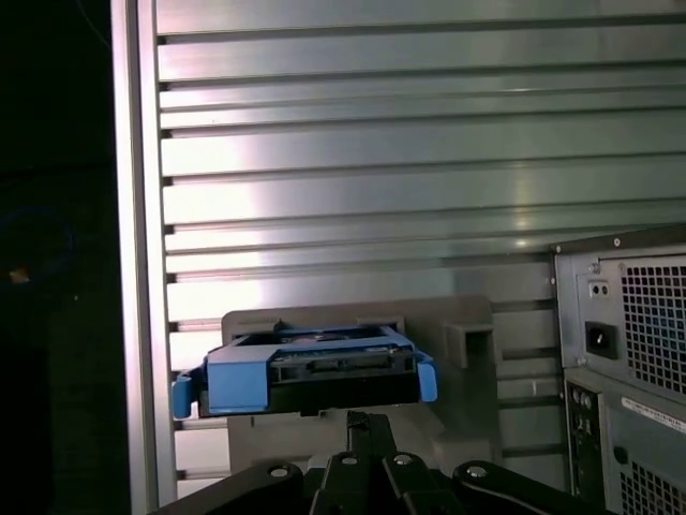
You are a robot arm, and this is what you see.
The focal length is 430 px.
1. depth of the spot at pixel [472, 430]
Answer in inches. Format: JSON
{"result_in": 13.4}
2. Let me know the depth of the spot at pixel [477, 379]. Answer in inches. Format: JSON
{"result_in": 13.5}
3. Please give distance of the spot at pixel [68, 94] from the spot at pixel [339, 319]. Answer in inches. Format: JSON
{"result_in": 47.7}
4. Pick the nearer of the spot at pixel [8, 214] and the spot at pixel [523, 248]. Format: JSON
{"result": "spot at pixel [523, 248]"}
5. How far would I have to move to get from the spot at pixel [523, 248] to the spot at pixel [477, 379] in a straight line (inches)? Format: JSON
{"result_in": 4.5}
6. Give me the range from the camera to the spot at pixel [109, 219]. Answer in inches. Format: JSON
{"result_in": 44.6}
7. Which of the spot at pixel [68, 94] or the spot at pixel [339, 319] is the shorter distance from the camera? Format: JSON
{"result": "spot at pixel [339, 319]"}
